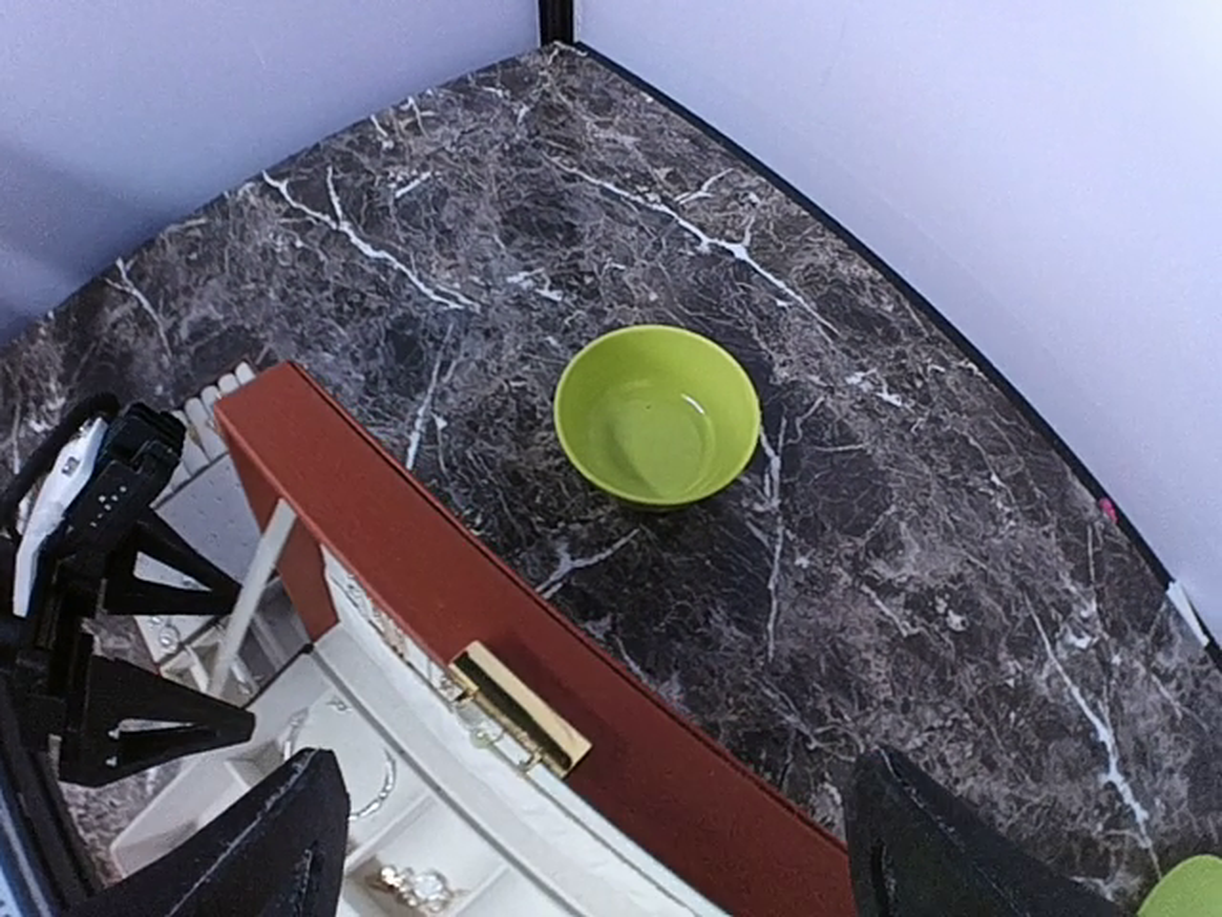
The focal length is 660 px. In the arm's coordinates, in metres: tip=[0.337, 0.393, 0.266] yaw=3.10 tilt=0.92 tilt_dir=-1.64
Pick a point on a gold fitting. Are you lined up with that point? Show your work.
Gold fitting: pixel (516, 707)
Going straight down, the gripper lands at: (590, 788)
Gap right in the image: about -0.015 m
Gap up in the image: about 0.015 m
Image right, in the arm's axes = (cos(yaw), sin(yaw)) = (cos(3.10), sin(3.10)) = (-0.999, 0.042)
Image up, in the arm's axes = (-sin(yaw), cos(yaw)) = (-0.042, -0.999)
Move = gap right * image right + gap up * image up = -0.015 * (-0.999, 0.042) + 0.015 * (-0.042, -0.999) = (0.014, -0.016) m
Target = tip + move = (0.337, 0.393) + (0.014, -0.016) = (0.351, 0.377) m
Distance to move = sqrt(0.014^2 + (-0.016)^2) = 0.021 m
Lined up (within 0.02 m)? 0.021 >= 0.02, so no
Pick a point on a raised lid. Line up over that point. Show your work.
Raised lid: pixel (430, 564)
Going straight down, the gripper lands at: (590, 788)
Gap right in the image: about -0.036 m
Gap up in the image: about 0.048 m
Image right, in the arm's axes = (cos(yaw), sin(yaw)) = (cos(3.10), sin(3.10)) = (-0.999, 0.042)
Image up, in the arm's axes = (-sin(yaw), cos(yaw)) = (-0.042, -0.999)
Move = gap right * image right + gap up * image up = -0.036 * (-0.999, 0.042) + 0.048 * (-0.042, -0.999) = (0.034, -0.049) m
Target = tip + move = (0.337, 0.393) + (0.034, -0.049) = (0.371, 0.344) m
Distance to move = sqrt(0.034^2 + (-0.049)^2) = 0.060 m
Lined up before moving (within 0.02 m)? 0.060 >= 0.02, so no
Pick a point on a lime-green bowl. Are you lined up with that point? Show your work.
Lime-green bowl: pixel (659, 415)
Going straight down, the gripper lands at: (590, 788)
Gap right in the image: about 0.047 m
Gap up in the image: about 0.209 m
Image right, in the arm's axes = (cos(yaw), sin(yaw)) = (cos(3.10), sin(3.10)) = (-0.999, 0.042)
Image up, in the arm's axes = (-sin(yaw), cos(yaw)) = (-0.042, -0.999)
Move = gap right * image right + gap up * image up = 0.047 * (-0.999, 0.042) + 0.209 * (-0.042, -0.999) = (-0.056, -0.207) m
Target = tip + move = (0.337, 0.393) + (-0.056, -0.207) = (0.281, 0.186) m
Distance to move = sqrt((-0.056)^2 + (-0.207)^2) = 0.214 m
Lined up (within 0.02 m)? 0.214 >= 0.02, so no
